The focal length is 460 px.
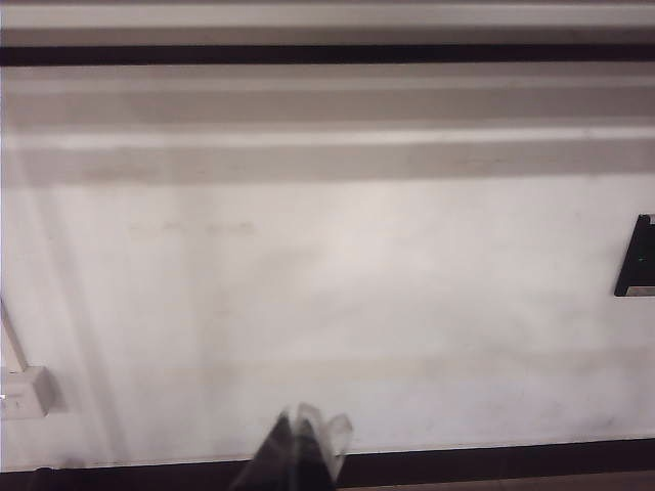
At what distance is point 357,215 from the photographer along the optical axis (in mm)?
482

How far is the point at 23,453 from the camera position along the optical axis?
59.9cm

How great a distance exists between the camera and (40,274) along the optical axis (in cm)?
48.7

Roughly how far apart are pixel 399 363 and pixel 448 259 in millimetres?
151

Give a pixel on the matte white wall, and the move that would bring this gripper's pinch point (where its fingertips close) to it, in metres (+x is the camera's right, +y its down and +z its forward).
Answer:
[328, 287], offset (0.000, 0.008, 0.421)

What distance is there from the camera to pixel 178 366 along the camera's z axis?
54.8 cm

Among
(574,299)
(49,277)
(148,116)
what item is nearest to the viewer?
(148,116)

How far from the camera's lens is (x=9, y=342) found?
510 millimetres

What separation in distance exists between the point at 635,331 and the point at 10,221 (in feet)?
2.392

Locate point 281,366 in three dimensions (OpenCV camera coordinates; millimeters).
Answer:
(-65, 144, 558)

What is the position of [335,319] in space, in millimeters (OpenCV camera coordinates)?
(-1, 84, 535)

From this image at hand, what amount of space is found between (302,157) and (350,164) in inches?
1.88

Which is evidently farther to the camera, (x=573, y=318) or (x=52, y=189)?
(x=573, y=318)

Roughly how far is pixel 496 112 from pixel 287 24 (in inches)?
8.69

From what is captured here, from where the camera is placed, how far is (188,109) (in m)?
0.417

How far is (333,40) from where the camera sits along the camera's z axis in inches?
14.75

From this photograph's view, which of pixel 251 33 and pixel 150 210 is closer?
pixel 251 33

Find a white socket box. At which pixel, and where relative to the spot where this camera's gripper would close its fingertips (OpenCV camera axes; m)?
[22, 393], offset (-0.356, 0.133, 0.447)

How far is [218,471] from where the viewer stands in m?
0.633
